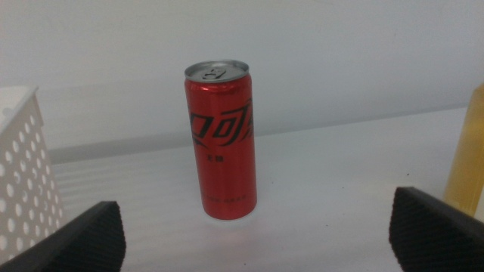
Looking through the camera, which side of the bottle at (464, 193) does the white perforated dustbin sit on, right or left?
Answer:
Left.
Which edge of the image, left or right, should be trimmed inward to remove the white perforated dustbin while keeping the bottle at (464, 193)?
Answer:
Left.
